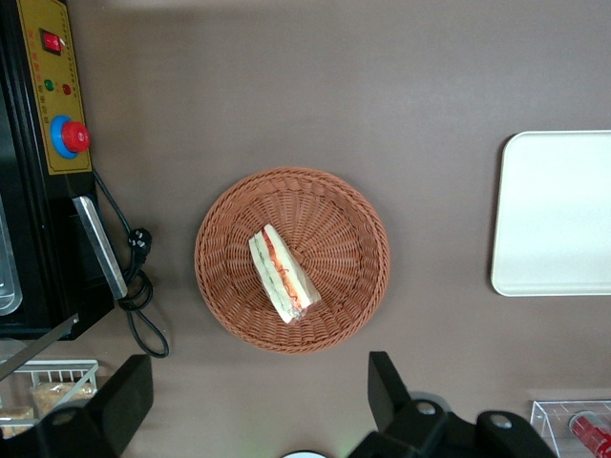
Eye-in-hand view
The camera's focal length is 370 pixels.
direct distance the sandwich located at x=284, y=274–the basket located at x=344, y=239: 12.5 cm
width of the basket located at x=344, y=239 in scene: 29.2 cm
